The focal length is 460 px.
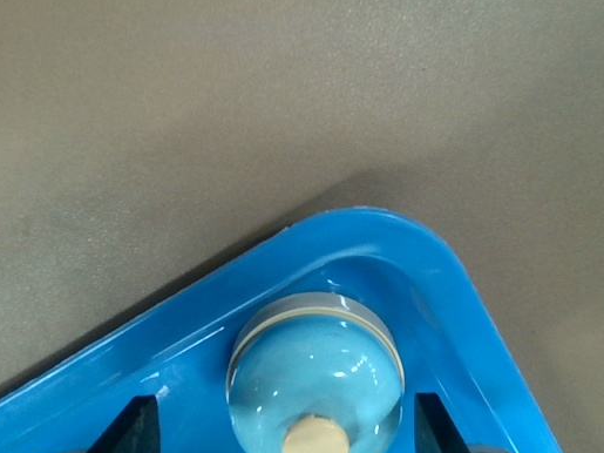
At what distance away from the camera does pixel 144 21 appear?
0.15 metres

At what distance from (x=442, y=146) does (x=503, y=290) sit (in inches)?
2.35

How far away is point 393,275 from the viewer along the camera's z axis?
0.458 ft

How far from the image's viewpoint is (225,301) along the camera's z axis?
13.5 centimetres

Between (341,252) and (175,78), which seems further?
(175,78)

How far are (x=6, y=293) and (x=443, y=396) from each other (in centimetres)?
16.9

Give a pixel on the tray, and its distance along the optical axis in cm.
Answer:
(407, 237), 12.9 cm

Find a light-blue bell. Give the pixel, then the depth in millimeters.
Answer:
(313, 407), 134 millimeters

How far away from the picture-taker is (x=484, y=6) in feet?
0.47

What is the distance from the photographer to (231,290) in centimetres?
13.4

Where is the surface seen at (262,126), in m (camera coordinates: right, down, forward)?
(-0.013, -0.034, 0.154)

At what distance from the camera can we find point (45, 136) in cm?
15.5

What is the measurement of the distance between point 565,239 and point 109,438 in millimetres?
163

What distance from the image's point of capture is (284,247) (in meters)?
0.13

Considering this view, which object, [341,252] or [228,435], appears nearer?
[341,252]

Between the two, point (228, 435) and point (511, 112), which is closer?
point (511, 112)

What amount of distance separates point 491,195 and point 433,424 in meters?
0.08

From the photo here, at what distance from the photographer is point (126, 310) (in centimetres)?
17.0

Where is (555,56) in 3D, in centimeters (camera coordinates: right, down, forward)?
(8.4, -5.6, 14.8)
